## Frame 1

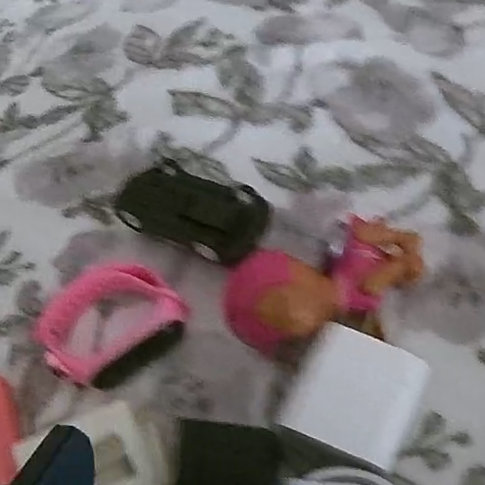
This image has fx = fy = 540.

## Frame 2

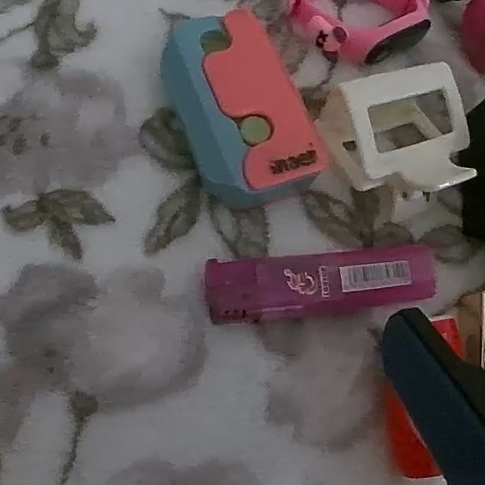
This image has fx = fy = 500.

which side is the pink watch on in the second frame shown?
right

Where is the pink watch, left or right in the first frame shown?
left

